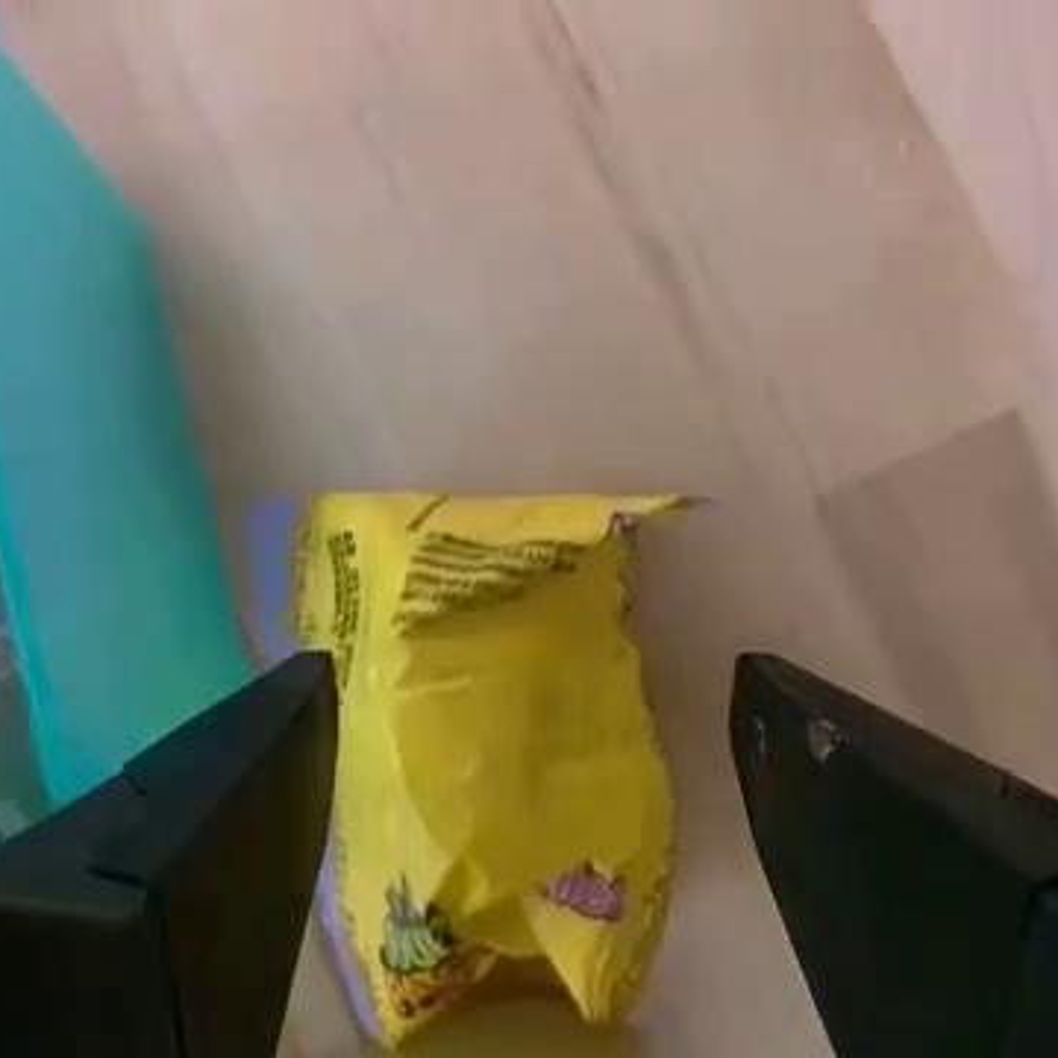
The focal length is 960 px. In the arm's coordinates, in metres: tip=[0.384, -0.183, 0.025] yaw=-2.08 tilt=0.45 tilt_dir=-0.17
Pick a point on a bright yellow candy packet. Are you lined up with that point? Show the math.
Bright yellow candy packet: pixel (483, 747)
Where the gripper would land: (551, 696)
Offset right in the picture ≈ -0.008 m
Offset up in the picture ≈ -0.007 m
Picture right, in the arm's axes = (cos(yaw), sin(yaw)) = (cos(-2.08), sin(-2.08)) = (-0.487, -0.873)
Picture up, in the arm's axes = (-sin(yaw), cos(yaw)) = (0.873, -0.487)
Move = offset right × picture right + offset up × picture up = -0.008 × (-0.487, -0.873) + (-0.007) × (0.873, -0.487) = (-0.002, 0.010) m
New position = tip + move = (0.384, -0.183) + (-0.002, 0.010) = (0.382, -0.173) m
Length of the move = √((-0.002)² + 0.010²) = 0.010 m
Lined up (within 0.02 m)? 0.010 < 0.02, so yes
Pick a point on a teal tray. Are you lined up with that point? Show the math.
Teal tray: pixel (72, 530)
Where the gripper would land: (551, 696)
Offset right in the picture ≈ -0.051 m
Offset up in the picture ≈ 0.019 m
Picture right, in the arm's axes = (cos(yaw), sin(yaw)) = (cos(-2.08), sin(-2.08)) = (-0.487, -0.873)
Picture up, in the arm's axes = (-sin(yaw), cos(yaw)) = (0.873, -0.487)
Move = offset right × picture right + offset up × picture up = -0.051 × (-0.487, -0.873) + 0.019 × (0.873, -0.487) = (0.041, 0.035) m
New position = tip + move = (0.384, -0.183) + (0.041, 0.035) = (0.425, -0.148) m
Length of the move = √(0.041² + 0.035²) = 0.054 m
Lined up (within 0.02 m)? 0.054 ≥ 0.02, so no
